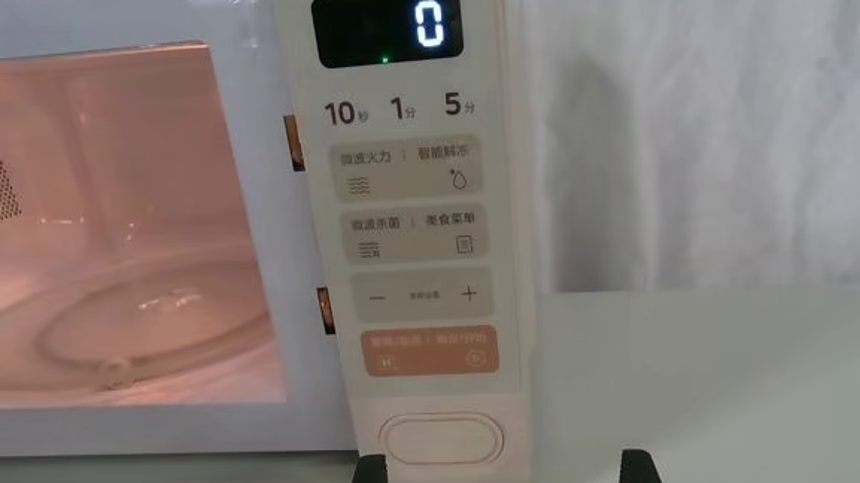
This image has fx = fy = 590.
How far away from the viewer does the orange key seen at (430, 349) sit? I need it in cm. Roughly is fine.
25 cm.
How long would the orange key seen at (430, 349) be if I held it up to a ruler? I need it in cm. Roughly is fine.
6 cm.
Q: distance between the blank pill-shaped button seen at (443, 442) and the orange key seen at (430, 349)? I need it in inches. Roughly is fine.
2 in.
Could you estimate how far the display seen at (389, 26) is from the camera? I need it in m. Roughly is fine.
0.21 m.
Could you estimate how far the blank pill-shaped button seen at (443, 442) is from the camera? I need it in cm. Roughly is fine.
27 cm.
